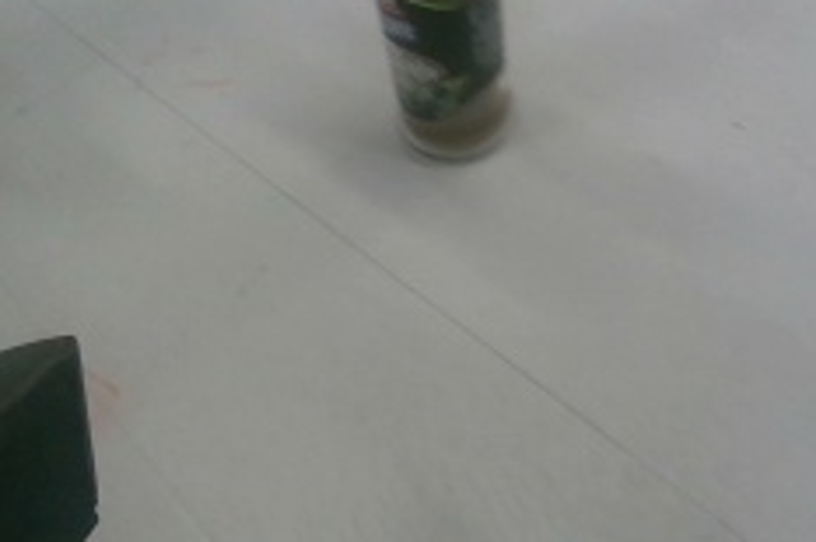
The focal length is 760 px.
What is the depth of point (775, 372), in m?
0.204
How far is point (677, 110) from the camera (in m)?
0.258
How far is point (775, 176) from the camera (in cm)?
23.7
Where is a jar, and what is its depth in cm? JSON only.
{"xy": [436, 33], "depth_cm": 21.7}
